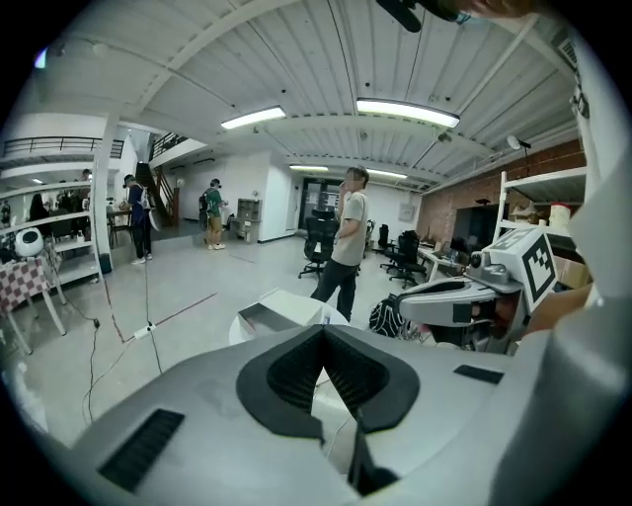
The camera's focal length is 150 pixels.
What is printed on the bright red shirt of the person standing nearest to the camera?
The person nearest to the camera is wearing a light-coloured shirt, not a bright red one.
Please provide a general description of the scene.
The photo shows a spacious indoor workspace with a pale floor, white walls and a white ribbed ceiling, seen through a wide-angle lens. Several people are standing in the room, and there are black office chairs, shelving and a staircase in the background. Grey and black parts of robotic equipment fill the foreground.
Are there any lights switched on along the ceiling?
Yes, there are.
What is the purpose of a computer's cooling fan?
A cooling fan moves air through the computer to carry heat away from its components.
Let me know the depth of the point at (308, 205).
5.18 m
